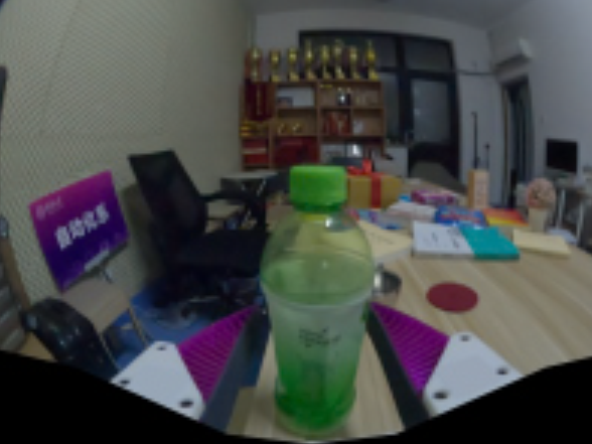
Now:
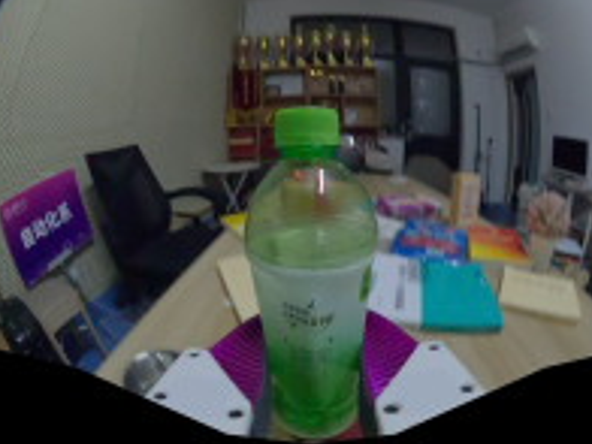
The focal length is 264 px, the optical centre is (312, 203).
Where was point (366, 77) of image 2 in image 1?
[372, 89]
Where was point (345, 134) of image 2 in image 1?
[353, 143]
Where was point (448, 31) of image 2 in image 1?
[446, 44]
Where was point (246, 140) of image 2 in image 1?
[259, 150]
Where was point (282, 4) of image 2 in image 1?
[290, 18]
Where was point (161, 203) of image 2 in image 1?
[198, 206]
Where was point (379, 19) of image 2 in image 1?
[382, 34]
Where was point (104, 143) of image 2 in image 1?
[138, 147]
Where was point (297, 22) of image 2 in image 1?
[305, 36]
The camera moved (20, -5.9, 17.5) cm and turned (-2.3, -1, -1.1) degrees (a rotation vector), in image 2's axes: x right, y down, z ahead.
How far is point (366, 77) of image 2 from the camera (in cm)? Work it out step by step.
Match in image 1: (372, 89)
Lens distortion: too large to triangulate
Depth by eye ≈ 276.8 cm
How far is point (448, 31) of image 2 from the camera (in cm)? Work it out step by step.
Match in image 1: (446, 44)
Lens distortion: too large to triangulate
Depth by eye ≈ 267.0 cm
